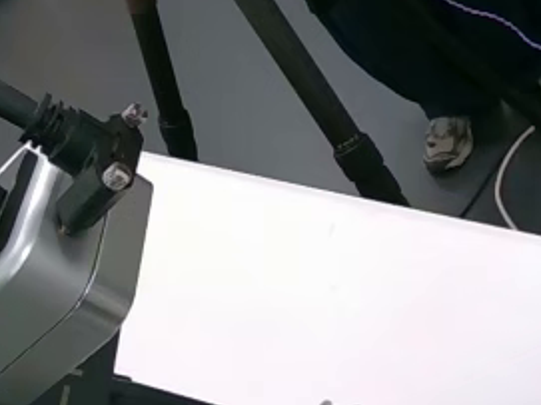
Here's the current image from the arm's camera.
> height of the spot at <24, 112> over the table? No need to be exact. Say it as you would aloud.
fifteen inches
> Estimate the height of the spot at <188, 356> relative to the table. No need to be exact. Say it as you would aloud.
zero inches
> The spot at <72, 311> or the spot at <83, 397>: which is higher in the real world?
the spot at <72, 311>
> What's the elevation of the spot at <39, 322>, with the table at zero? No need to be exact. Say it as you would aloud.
fourteen inches
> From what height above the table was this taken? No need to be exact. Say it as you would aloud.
seventeen inches
